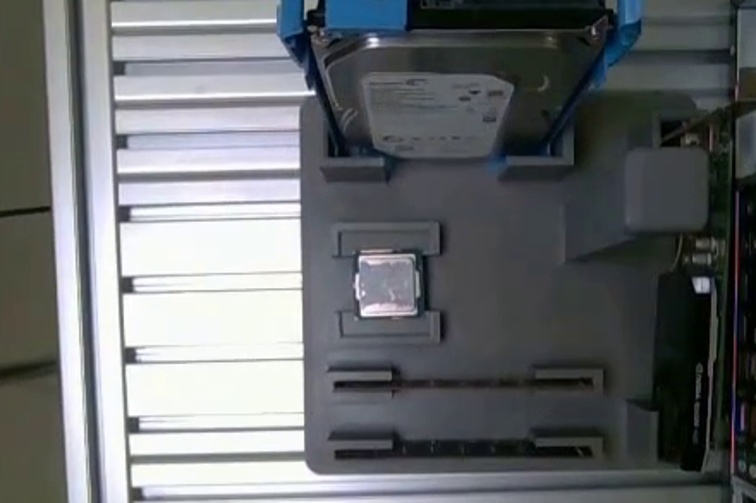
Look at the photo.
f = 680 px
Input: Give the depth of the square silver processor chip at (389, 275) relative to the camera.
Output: Maybe 14.1 inches.
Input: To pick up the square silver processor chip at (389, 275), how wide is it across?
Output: I'd say 1.3 inches.
